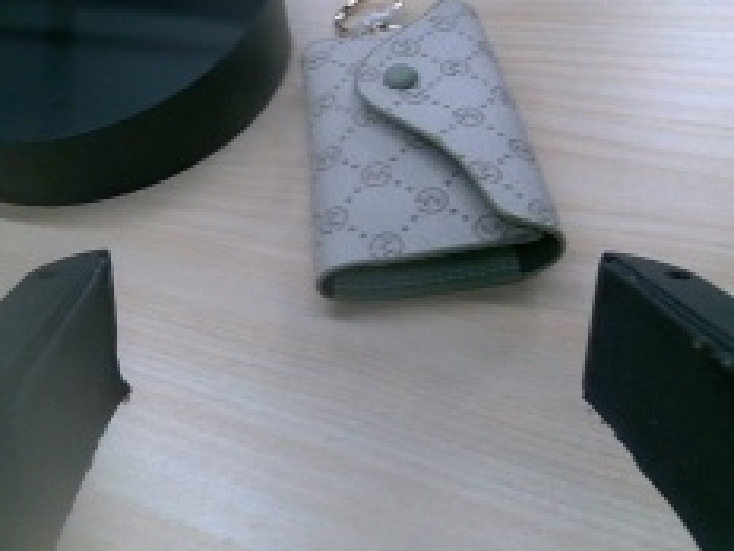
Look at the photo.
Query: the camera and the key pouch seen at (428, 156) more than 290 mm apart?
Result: No.
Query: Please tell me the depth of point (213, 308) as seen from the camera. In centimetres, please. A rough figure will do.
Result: 20 cm.
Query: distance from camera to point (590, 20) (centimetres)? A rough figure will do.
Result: 26 cm.
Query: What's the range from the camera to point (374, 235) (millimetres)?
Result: 183 mm.
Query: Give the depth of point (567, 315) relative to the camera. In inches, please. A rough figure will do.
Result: 7 in.
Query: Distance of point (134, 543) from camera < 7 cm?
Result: No.
